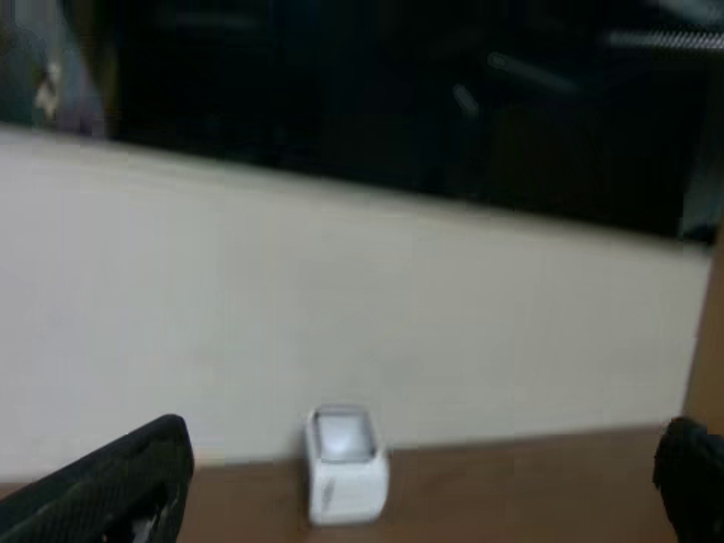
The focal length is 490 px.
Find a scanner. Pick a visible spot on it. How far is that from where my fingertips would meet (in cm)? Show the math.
Where the fingertips would meet: at (417, 446), depth ≈ 9.5 cm
Scanner: at (346, 466), depth ≈ 55.5 cm
Forward = object depth - fingertip depth = 55.5 - 9.5 = 46.0 cm
Right of the fingertips ≈ -8.6 cm
Down from the fingertips ≈ 18.7 cm
Total distance = √(forward² + right² + down²) = √(46.0² + (-8.6)² + 18.7²) = 50.4 cm
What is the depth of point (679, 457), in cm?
8.8
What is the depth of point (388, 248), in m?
0.68
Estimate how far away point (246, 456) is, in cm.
64.2
